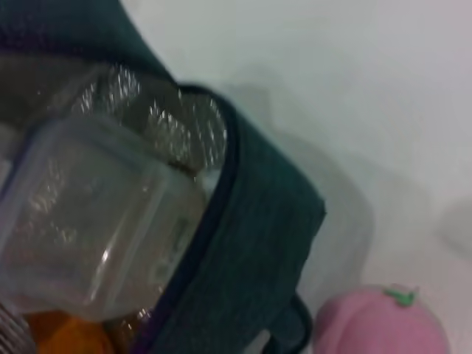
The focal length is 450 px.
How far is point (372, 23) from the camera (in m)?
0.340
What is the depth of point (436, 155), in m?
0.279
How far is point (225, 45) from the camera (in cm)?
37.3
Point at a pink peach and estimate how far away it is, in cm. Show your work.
Position in the image: (380, 324)
Opposite edges: (315, 319), (438, 319)
Span in pixels = 438 − 315 = 123 px
Physical span ≈ 6.1 cm
Distance = focal length × physical span ÷ span in pixels = 450 × 6.1 ÷ 123 = 22.3 cm
